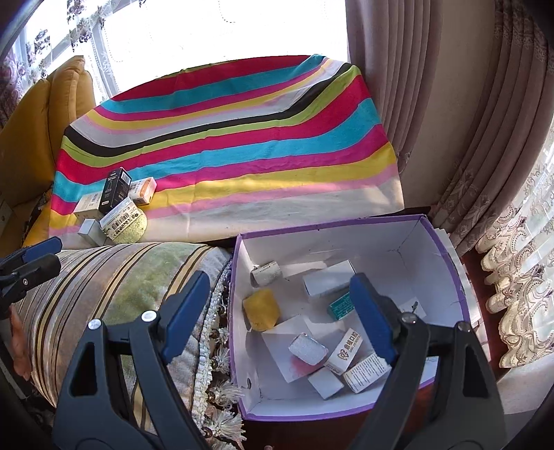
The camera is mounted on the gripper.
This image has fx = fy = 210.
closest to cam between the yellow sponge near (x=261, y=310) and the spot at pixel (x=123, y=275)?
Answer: the spot at pixel (x=123, y=275)
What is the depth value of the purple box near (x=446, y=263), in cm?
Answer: roughly 24.1 cm
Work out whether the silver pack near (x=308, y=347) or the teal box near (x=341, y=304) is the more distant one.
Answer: the teal box
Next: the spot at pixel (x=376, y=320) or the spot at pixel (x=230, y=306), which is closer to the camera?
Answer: the spot at pixel (x=376, y=320)
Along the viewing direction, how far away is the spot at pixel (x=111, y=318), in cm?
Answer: roughly 12.8 cm
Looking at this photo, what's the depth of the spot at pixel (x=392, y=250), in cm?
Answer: roughly 37.3 cm
